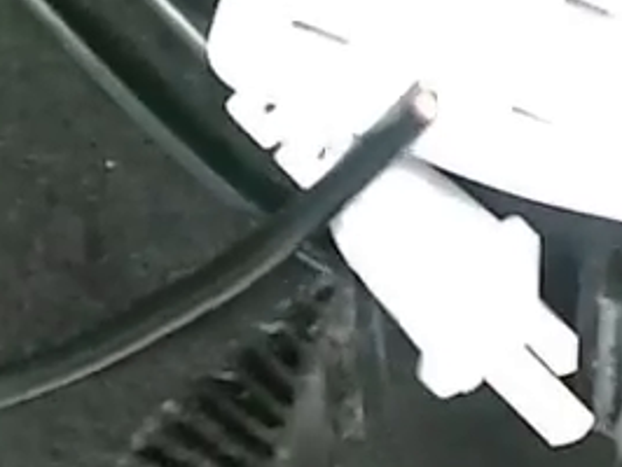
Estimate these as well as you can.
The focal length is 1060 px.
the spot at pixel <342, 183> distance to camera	11 centimetres.
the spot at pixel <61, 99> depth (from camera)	13 centimetres.
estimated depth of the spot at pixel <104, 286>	14 centimetres.
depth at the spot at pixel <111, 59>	13 centimetres.
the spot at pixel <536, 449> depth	15 centimetres.
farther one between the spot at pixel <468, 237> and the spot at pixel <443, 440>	The spot at pixel <443, 440>.
